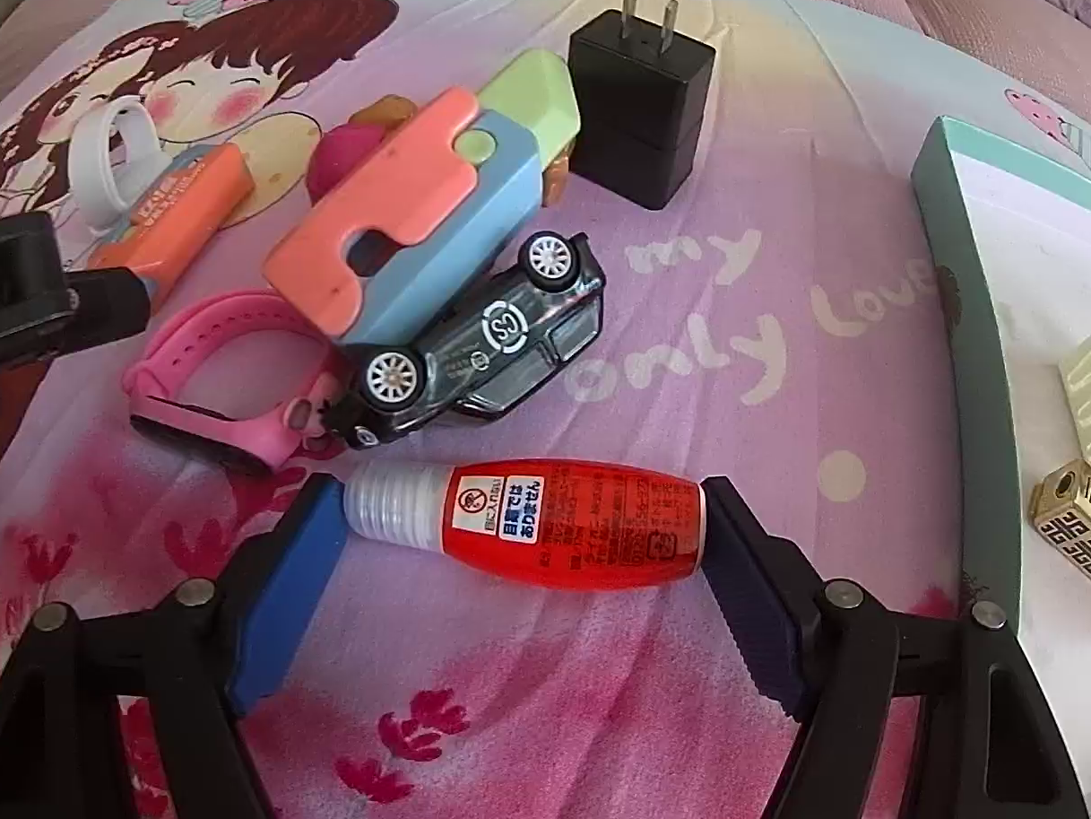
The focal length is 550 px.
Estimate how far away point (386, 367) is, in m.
0.106
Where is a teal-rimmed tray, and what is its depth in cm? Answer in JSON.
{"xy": [944, 239], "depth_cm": 13.6}
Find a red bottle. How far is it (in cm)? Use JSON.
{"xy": [549, 530], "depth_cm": 10.2}
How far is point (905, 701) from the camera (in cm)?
8.3
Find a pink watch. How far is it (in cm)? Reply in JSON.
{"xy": [209, 382], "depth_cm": 14.1}
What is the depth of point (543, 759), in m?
0.089
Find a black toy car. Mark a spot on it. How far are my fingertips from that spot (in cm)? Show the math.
Where the fingertips would meet: pixel (518, 485), depth ≈ 12.9 cm
Black toy car: pixel (478, 342), depth ≈ 11.3 cm
Forward = object depth − fingertip depth = 11.3 − 12.9 = -1.6 cm
Right of the fingertips ≈ -0.8 cm
Down from the fingertips ≈ -3.5 cm
Distance = √(forward² + right² + down²) = √((-1.6)² + (-0.8)² + (-3.5)²) = 3.9 cm
